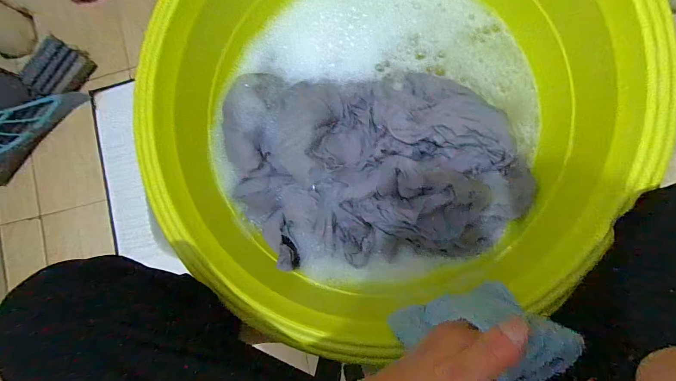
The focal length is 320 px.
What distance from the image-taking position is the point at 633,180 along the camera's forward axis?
374 millimetres

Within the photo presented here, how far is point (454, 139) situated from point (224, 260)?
1.511ft

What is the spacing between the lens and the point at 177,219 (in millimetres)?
521

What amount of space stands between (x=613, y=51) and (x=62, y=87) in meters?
1.015

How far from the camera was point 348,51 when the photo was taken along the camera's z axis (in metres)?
0.605

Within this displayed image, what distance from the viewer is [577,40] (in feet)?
1.541

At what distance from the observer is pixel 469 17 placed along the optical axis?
59.0 cm

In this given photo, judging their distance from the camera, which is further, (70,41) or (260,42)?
(70,41)

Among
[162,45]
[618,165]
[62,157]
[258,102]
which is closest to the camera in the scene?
[618,165]

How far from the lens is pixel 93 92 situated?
76.9cm

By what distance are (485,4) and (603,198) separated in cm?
39.6

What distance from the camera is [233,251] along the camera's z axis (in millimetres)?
627

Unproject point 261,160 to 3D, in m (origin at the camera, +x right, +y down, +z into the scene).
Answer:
(-0.133, -0.053, 0.564)

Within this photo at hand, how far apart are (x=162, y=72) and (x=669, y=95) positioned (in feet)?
2.183

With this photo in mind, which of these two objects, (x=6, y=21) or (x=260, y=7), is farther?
(x=6, y=21)

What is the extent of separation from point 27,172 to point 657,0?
1163 mm

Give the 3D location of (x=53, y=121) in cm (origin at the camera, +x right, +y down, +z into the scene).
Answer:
(-65.2, -15.8, 74.5)

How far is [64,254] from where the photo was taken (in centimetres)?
76.1

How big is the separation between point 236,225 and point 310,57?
1.150 ft

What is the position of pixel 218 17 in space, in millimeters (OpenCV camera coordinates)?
(-207, -298, 561)

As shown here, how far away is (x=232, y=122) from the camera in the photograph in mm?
587

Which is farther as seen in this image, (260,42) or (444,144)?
(260,42)

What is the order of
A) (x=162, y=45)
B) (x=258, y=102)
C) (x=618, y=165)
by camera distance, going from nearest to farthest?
(x=618, y=165) → (x=162, y=45) → (x=258, y=102)
